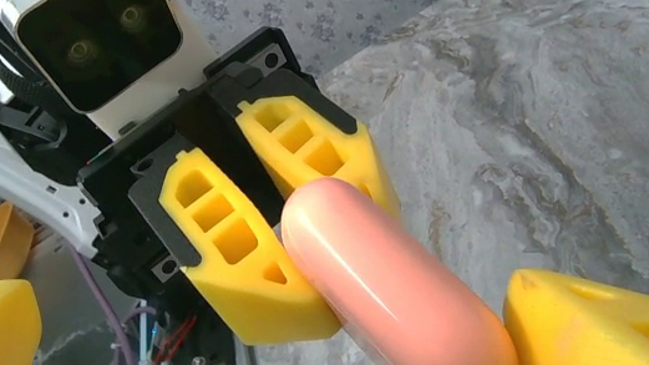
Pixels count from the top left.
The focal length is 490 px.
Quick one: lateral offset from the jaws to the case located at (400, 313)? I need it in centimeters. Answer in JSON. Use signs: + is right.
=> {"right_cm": 2}
